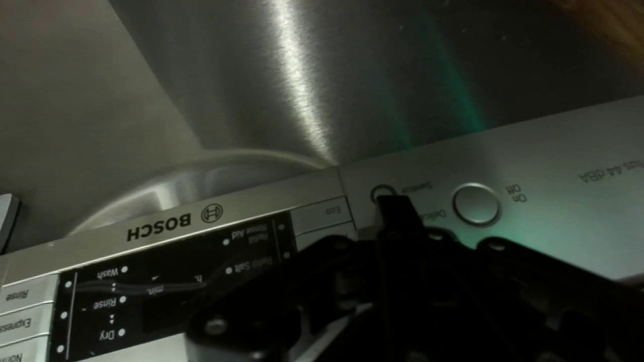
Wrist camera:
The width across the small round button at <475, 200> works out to 0.02 meters.
